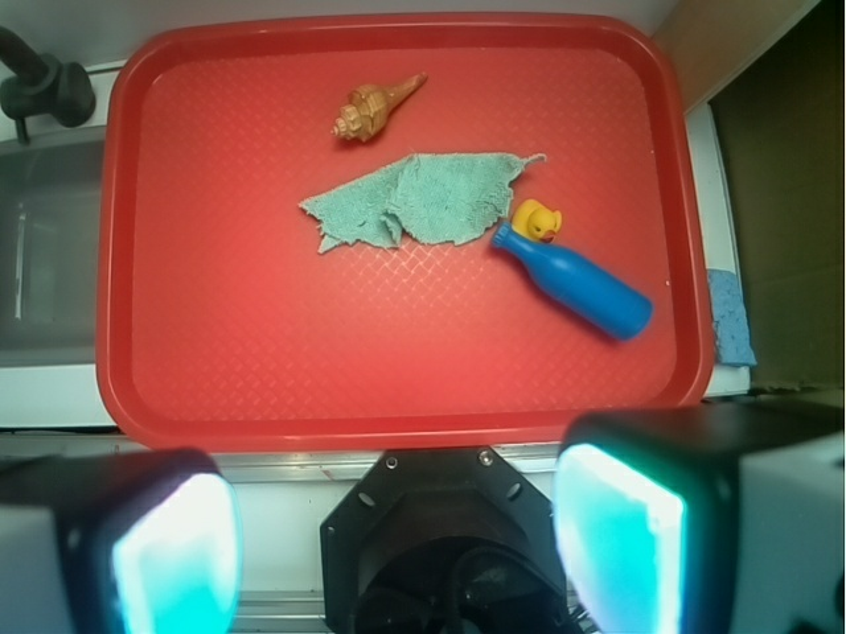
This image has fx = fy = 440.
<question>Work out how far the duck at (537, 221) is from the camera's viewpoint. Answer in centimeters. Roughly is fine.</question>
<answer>29cm or so.</answer>
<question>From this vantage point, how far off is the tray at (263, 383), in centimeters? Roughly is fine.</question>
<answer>I'd estimate 30cm.</answer>
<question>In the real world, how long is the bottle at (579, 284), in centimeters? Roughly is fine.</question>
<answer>Around 11cm, longest side.</answer>
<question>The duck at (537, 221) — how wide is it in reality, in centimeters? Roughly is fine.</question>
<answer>3cm wide.</answer>
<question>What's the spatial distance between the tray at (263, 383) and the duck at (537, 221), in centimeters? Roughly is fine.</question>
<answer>It comes to 22cm.</answer>
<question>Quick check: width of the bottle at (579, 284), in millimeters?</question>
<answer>Best guess: 32mm.</answer>
